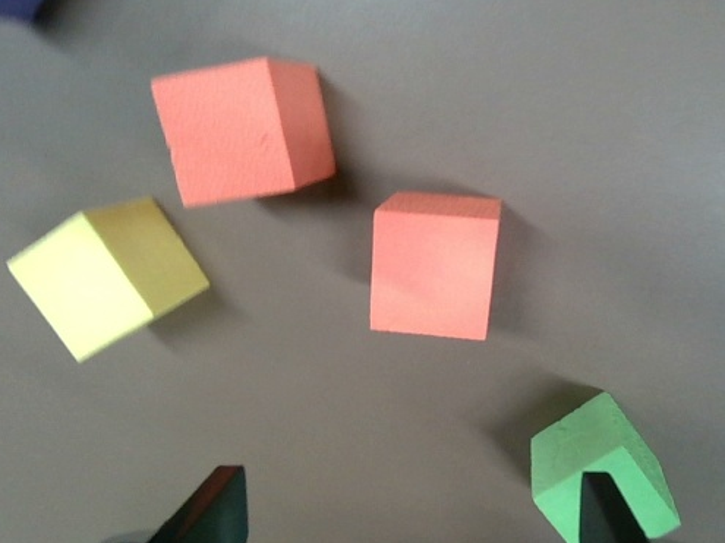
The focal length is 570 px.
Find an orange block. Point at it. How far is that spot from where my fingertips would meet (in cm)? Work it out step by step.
Where the fingertips would meet: pixel (414, 500), depth ≈ 16.4 cm
Orange block: pixel (434, 239), depth ≈ 27.2 cm
Forward = object depth − fingertip depth = 27.2 − 16.4 = 10.8 cm
Right of the fingertips ≈ 0.3 cm
Down from the fingertips ≈ -8.4 cm
Straight-line distance = √(forward² + right² + down²) = √(10.8² + 0.3² + (-8.4)²) = 13.7 cm
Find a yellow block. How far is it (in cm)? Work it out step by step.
Pixel: (114, 268)
Opposite edges: (71, 219), (143, 326)
Size in pixels = √((143 − 71)² + (326 − 219)²) = 129 px
Physical size ≈ 6.6 cm
Distance = focal length × physical size ÷ size in pixels = 570 × 6.6 ÷ 129 = 29.2 cm
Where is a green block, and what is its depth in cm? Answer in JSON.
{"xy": [596, 439], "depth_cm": 31.4}
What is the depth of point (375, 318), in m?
0.29
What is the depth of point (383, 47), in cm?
30.5
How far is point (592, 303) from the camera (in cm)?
33.5
